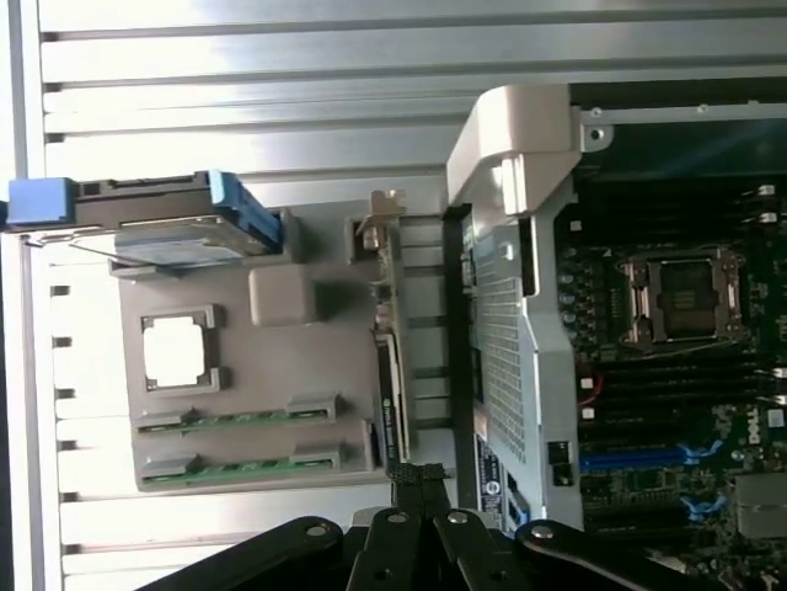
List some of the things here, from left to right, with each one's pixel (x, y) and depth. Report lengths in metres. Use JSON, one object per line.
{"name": "gray plastic block", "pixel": [143, 272], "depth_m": 0.331}
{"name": "gray plastic block", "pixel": [175, 418], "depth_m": 0.342}
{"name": "gray plastic block", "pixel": [181, 466], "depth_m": 0.345}
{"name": "green RAM module", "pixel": [191, 421], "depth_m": 0.356}
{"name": "green RAM module", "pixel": [244, 470], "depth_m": 0.353}
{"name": "gray plastic block", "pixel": [279, 296], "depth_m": 0.233}
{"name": "gray plastic block", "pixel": [303, 453], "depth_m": 0.351}
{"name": "gray plastic block", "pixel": [321, 402], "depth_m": 0.352}
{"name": "computer motherboard", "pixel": [673, 294], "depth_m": 0.364}

